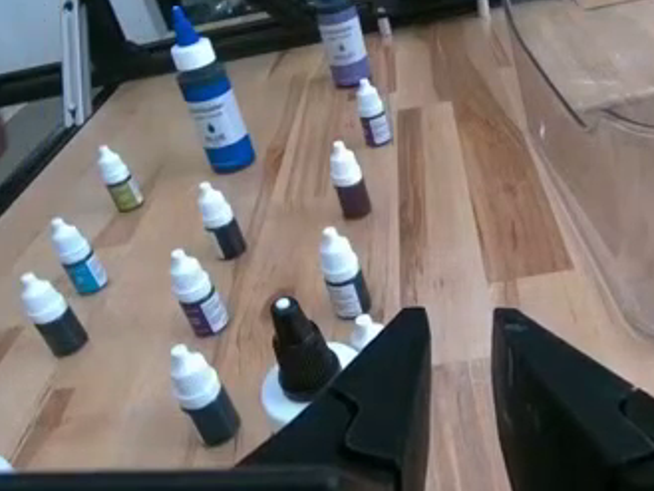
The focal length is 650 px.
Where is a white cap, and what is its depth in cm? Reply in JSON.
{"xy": [42, 299], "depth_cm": 32.1}
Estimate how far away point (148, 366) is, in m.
0.312
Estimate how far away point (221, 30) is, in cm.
77.2
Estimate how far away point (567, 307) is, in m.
0.295
